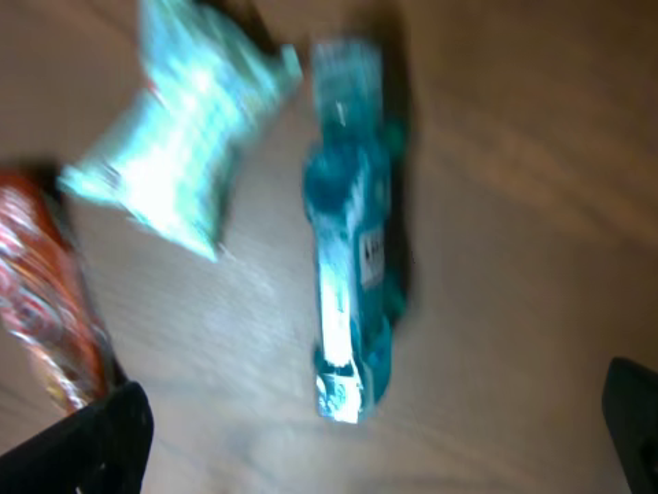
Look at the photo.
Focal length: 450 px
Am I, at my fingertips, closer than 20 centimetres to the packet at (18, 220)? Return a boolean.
False
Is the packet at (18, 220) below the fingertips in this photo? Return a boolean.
False
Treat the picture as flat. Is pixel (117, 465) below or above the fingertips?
Below
